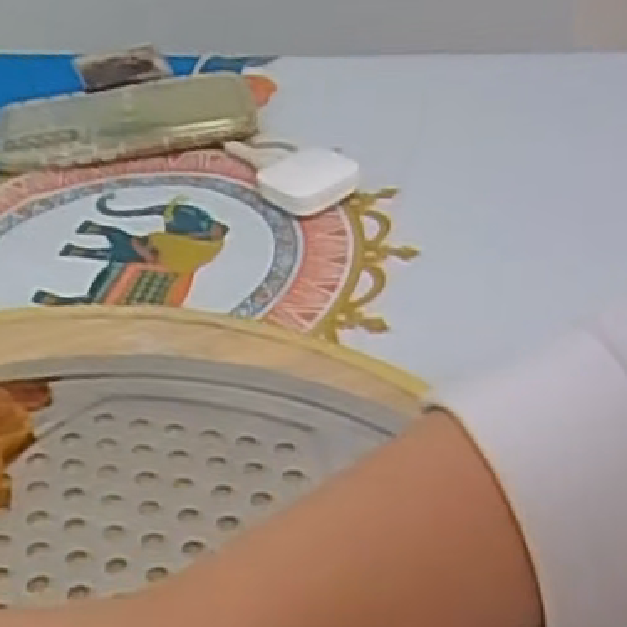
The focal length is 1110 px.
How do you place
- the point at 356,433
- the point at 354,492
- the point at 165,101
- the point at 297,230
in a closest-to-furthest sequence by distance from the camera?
1. the point at 354,492
2. the point at 356,433
3. the point at 297,230
4. the point at 165,101

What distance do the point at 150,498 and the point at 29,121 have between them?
0.323 meters

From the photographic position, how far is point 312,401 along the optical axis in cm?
47.9

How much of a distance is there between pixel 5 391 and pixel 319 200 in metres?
0.199

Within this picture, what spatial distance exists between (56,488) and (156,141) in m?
0.280

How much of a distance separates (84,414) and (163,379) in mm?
37

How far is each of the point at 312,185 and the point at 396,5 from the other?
1.642 ft

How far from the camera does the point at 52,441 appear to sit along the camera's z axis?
0.473 metres

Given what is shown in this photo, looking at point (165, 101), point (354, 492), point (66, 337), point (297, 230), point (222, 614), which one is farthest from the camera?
point (165, 101)

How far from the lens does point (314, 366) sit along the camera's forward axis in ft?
1.639

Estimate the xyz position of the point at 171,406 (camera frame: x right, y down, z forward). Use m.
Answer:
(-0.061, 0.039, 0.485)

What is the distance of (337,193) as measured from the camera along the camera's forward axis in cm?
60.4

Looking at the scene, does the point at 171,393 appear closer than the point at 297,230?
Yes

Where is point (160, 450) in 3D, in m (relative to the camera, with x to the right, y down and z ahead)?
(-0.063, 0.055, 0.464)

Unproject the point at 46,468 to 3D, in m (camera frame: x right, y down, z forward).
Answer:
(-0.109, 0.062, 0.461)

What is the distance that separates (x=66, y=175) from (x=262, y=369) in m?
0.230

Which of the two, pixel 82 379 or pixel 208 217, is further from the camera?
pixel 208 217

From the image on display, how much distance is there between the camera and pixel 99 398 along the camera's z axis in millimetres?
490

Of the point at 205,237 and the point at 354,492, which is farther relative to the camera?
the point at 205,237

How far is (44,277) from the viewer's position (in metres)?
0.587

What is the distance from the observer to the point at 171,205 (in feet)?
2.053

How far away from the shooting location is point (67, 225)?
62.0cm

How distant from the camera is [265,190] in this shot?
2.013ft
